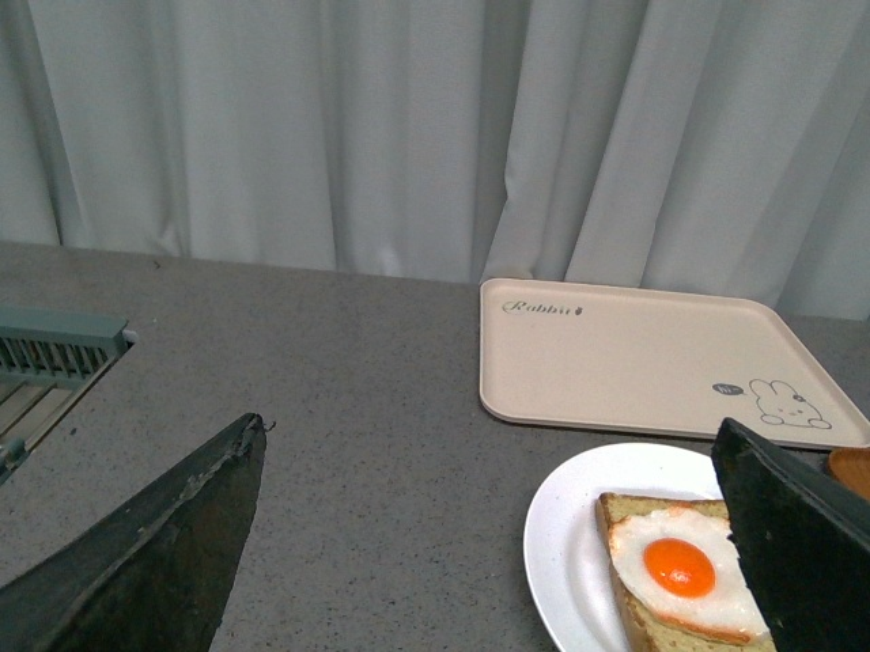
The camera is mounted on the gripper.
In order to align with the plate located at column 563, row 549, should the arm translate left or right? right
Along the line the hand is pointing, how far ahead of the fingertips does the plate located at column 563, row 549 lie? 16.9 centimetres
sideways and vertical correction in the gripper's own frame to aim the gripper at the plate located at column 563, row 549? 7.9 centimetres to the right; 24.7 centimetres down
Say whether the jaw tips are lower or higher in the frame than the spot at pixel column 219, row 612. higher
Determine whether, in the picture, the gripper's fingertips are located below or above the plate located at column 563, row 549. above
